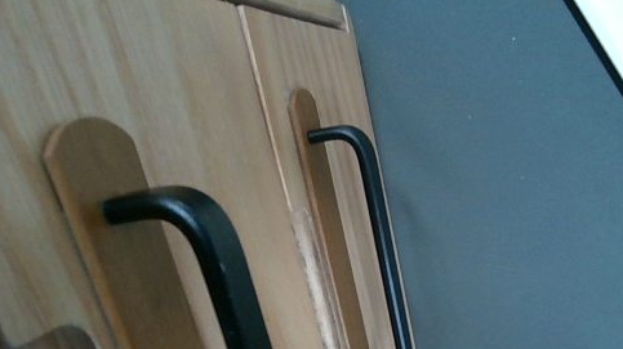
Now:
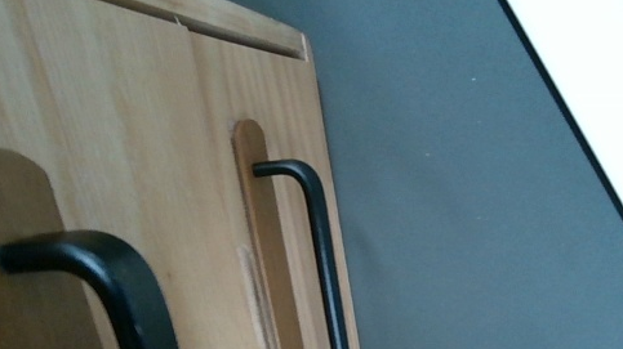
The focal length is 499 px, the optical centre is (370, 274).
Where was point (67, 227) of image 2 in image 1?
[151, 186]
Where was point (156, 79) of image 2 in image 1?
[215, 53]
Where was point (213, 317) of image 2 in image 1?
[274, 273]
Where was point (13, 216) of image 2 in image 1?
[110, 176]
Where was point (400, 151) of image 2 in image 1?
[441, 115]
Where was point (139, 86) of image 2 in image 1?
[201, 61]
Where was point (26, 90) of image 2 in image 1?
[112, 67]
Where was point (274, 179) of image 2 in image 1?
[326, 146]
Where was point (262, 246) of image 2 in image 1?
[314, 209]
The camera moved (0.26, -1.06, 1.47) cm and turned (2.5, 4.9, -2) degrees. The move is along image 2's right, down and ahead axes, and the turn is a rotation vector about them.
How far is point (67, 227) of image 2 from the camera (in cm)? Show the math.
Match in image 1: (151, 186)
Lens distortion: small
Without the rotation = (151, 186) rotated by (-2.5, -4.9, 2) degrees = (103, 196)
Shift in x = 103 − 67 = 36 px
Pixels from centre = 103 − 370 = -267 px
Depth = (focal length × move right − pixels from centre × move ahead) / shift = (499 × 0.26 − (-267) × 1.47) / 36 = (129.74 − (-392.49)) / 36 = 522.23 / 36 = 14.5 cm
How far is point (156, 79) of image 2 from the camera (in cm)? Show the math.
Match in image 1: (215, 53)
Lens distortion: small
Without the rotation = (215, 53) rotated by (-2.5, -4.9, 2) degrees = (178, 66)
Shift in x = 178 − 156 = 22 px
Pixels from centre = 178 − 370 = -192 px
Depth = (focal length × move right − pixels from centre × move ahead) / shift = (499 × 0.26 − (-192) × 1.47) / 22 = (129.74 − (-282.24)) / 22 = 411.98 / 22 = 18.7 cm
